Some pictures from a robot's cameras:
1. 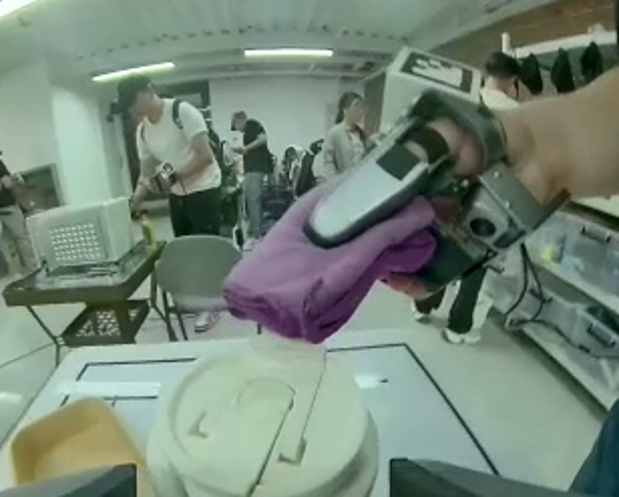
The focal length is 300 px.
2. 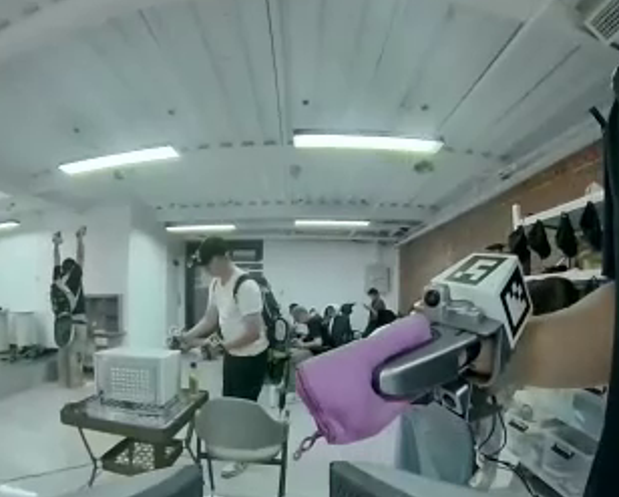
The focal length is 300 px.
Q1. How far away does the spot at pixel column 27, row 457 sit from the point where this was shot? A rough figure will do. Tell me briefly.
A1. That's 5 feet.

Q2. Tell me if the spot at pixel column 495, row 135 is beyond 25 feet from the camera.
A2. no

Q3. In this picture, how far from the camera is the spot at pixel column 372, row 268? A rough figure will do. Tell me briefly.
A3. The camera is 19 feet from the spot at pixel column 372, row 268.

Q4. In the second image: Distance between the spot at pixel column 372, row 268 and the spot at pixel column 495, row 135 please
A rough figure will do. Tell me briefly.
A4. The distance is about 10 feet.

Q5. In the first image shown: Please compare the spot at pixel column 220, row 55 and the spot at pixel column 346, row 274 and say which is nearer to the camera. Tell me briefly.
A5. The spot at pixel column 346, row 274 is closer.

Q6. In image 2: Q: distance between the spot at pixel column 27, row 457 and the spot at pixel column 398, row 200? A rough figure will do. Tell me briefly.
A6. Close to 20 feet.

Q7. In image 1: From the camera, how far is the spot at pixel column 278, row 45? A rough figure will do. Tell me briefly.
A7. The spot at pixel column 278, row 45 sits about 15 feet away.

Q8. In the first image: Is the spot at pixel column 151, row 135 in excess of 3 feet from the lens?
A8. yes

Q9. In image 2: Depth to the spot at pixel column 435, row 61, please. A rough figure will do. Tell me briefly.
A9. That's 7 feet.

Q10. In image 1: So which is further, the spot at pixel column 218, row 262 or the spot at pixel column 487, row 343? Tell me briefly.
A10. The spot at pixel column 487, row 343.

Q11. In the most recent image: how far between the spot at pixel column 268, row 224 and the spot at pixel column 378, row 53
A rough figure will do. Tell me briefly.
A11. Best guess: 12 feet.

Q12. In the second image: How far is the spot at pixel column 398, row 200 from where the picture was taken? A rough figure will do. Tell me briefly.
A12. 18 feet from the camera.

